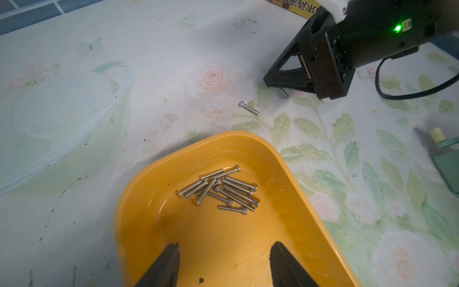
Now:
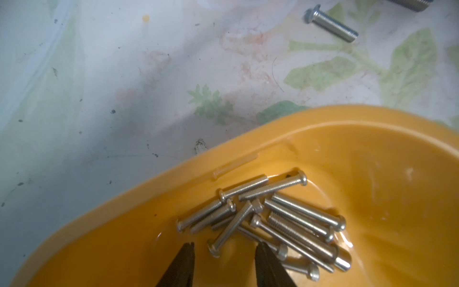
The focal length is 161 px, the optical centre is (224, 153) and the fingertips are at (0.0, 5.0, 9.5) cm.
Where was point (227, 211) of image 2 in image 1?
[204, 185]
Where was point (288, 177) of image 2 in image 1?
[233, 168]
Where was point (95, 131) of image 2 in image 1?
[133, 149]
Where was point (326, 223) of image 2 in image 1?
[249, 187]
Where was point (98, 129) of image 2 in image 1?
[134, 148]
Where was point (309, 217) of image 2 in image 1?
[242, 185]
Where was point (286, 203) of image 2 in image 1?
[232, 180]
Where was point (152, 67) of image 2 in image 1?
[167, 120]
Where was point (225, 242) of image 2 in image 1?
[202, 200]
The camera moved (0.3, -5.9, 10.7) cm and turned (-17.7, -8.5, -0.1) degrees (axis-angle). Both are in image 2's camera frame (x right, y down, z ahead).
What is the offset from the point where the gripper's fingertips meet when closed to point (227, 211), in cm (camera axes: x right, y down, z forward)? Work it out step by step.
In image 1: (204, 185)
Lens distortion: small
Corrected for the turn = (204, 185) rotated by (17.7, 8.5, 0.1) degrees = (228, 135)
Shift in y = 135 − 211 = -76 px
Pixels from centre = 135 − 153 = -18 px
Depth = (focal length × move down − pixels from centre × move ahead) / shift = (161 × (-5.9) − (-18) × 10.7) / (-76) = (-949.9 − (-192.6)) / (-76) = -757.3 / (-76) = 10.0 cm
Right of the camera ≈ 0.2 cm
Down from the camera ≈ 3.4 cm
Offset = (right, down, depth) − fingertips = (0.2, 3.4, 10.0) − (0.0, 5.0, 9.5) = (0.2, -1.6, 0.5) cm
Between the fingers? maybe
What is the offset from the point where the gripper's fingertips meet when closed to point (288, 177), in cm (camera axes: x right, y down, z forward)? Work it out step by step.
In image 1: (233, 168)
Lens distortion: small
Corrected for the turn = (233, 168) rotated by (17.7, 8.5, 0.1) degrees = (258, 117)
Shift in y = 117 − 177 = -60 px
Pixels from centre = 117 − 153 = -36 px
Depth = (focal length × move down − pixels from centre × move ahead) / shift = (161 × (-5.9) − (-36) × 10.7) / (-60) = (-949.9 − (-385.2)) / (-60) = -564.7 / (-60) = 9.4 cm
Right of the camera = (x − centre x) × depth / focal length = (288 − 224) × 9.4 / 161 = 3.7 cm
Down from the camera = (y − centre y) × depth / focal length = (177 − 153) × 9.4 / 161 = 1.4 cm
Offset = (right, down, depth) − fingertips = (3.7, 1.4, 9.4) − (0.0, 5.0, 9.5) = (3.7, -3.6, -0.1) cm
Between the fingers? no
